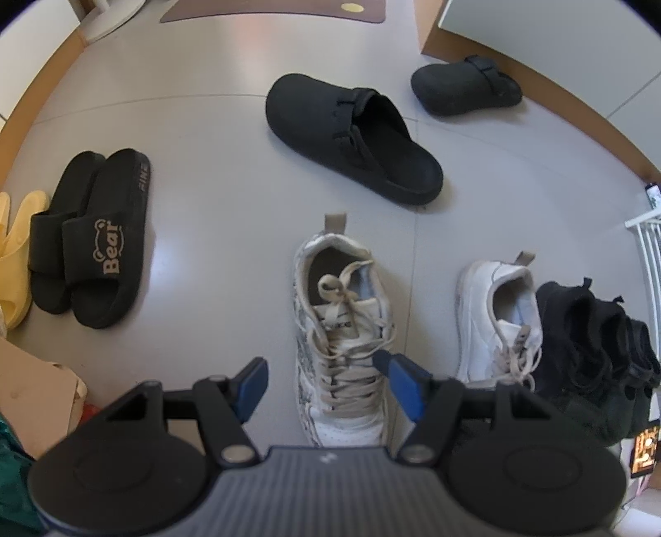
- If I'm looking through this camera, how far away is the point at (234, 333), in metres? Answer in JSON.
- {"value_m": 0.388}
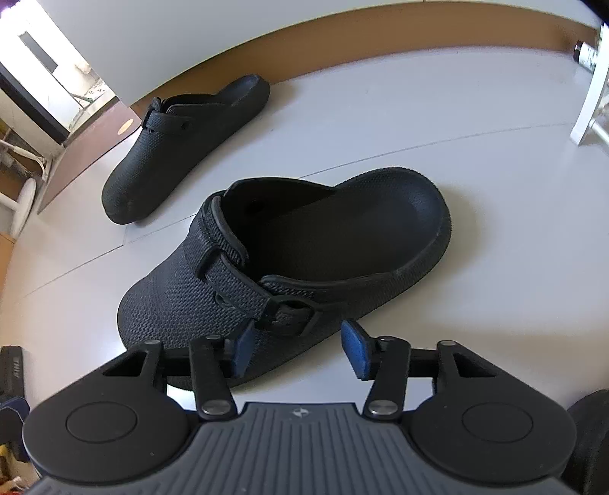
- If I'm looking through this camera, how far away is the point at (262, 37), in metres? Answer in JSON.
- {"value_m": 0.308}
